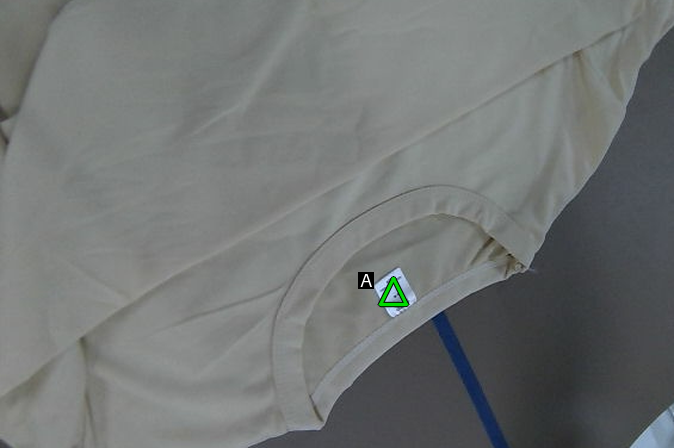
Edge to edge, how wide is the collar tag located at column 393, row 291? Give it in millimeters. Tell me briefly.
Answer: Close to 21 mm.
